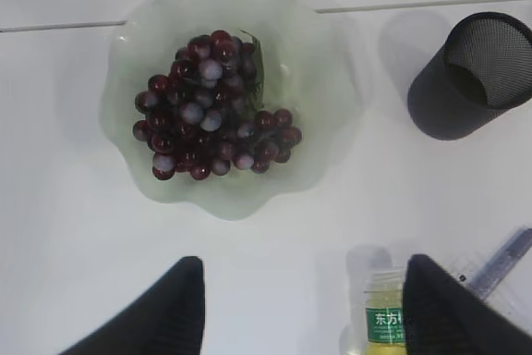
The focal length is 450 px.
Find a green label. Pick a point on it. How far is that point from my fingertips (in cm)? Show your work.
Where the fingertips would meet: at (304, 287), depth ≈ 12.0 cm
Green label: at (384, 321), depth ≈ 37.5 cm
Forward = object depth - fingertip depth = 37.5 - 12.0 = 25.5 cm
Right of the fingertips ≈ 7.1 cm
Down from the fingertips ≈ 9.5 cm
Distance = √(forward² + right² + down²) = √(25.5² + 7.1² + 9.5²) = 28.1 cm
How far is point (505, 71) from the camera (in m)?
0.419
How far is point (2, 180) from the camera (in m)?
0.425
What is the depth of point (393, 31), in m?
0.479
